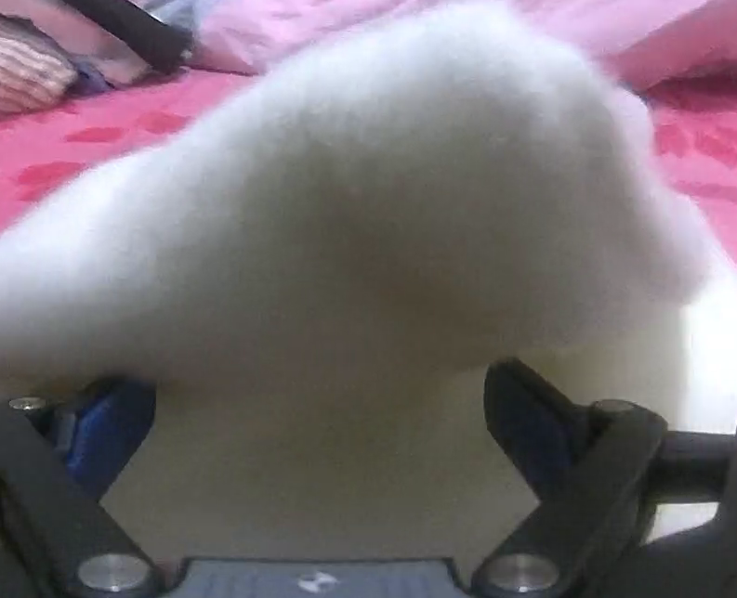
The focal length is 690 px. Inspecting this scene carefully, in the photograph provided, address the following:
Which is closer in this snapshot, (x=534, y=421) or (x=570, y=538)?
(x=570, y=538)

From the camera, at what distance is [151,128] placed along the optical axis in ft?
1.729

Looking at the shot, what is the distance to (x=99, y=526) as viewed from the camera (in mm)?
64

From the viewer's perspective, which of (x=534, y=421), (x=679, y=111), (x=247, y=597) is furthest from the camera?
(x=679, y=111)

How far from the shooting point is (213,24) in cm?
68.0

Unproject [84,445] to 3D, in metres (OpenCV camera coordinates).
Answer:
(-0.039, 0.021, 0.090)

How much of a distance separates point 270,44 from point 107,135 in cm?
21.4

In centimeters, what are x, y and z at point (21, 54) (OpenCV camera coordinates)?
(-33.2, -22.8, 57.2)

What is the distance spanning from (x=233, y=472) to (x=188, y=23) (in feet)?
2.243

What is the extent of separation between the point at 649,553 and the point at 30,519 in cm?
6.2

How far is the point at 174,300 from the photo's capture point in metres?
0.113

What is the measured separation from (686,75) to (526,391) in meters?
0.602

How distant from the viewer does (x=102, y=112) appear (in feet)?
1.882

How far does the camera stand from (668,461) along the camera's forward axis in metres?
0.085

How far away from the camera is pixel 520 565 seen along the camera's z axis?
62mm

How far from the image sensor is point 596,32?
55.3cm

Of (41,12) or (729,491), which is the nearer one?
(729,491)

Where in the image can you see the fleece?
[352,240]
